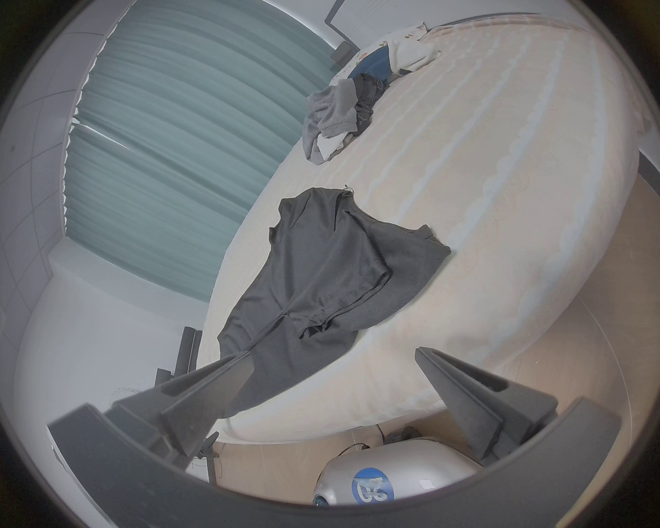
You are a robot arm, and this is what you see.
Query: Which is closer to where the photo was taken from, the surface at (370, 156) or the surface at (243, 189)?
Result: The surface at (370, 156) is the nearer one.
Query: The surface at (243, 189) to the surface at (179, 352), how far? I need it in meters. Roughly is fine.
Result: Roughly 2.1 metres in a straight line.
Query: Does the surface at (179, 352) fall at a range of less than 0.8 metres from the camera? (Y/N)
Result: N
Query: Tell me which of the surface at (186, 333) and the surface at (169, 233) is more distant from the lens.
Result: The more distant is the surface at (186, 333).
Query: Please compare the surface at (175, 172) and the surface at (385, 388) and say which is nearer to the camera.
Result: The surface at (385, 388) is in front.
